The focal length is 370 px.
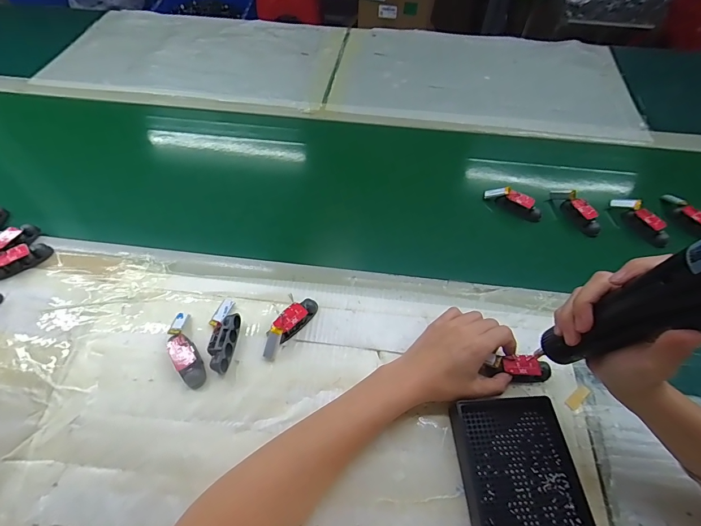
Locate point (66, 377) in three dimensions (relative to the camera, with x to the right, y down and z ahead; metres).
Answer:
(-0.291, 0.117, 0.379)

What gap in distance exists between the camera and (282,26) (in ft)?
2.752

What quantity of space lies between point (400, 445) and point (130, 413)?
0.861 ft

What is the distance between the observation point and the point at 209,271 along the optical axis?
0.457 m

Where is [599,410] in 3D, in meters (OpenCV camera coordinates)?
(0.242, 0.143, 0.360)

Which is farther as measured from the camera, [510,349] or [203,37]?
[203,37]

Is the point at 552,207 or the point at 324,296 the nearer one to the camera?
the point at 324,296

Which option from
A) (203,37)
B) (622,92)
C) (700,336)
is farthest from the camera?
(203,37)

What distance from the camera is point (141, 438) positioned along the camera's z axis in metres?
0.349

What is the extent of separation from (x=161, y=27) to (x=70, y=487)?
0.906m

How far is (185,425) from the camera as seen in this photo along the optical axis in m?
0.355

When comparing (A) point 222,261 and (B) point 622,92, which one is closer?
(A) point 222,261

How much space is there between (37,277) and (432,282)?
48.0 cm

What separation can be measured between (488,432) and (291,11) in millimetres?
2130

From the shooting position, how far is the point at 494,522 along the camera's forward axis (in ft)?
0.981

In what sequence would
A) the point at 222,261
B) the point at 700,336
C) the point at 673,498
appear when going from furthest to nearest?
the point at 222,261
the point at 673,498
the point at 700,336

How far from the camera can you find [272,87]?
697 millimetres

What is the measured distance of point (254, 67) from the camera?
73.6cm

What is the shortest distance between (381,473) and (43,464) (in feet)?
1.002

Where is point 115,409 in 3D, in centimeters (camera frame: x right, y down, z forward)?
(-23.0, 14.3, 36.3)

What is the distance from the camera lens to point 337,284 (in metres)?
0.449

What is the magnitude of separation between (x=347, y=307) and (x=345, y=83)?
1.593 feet

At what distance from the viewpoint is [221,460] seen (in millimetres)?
337
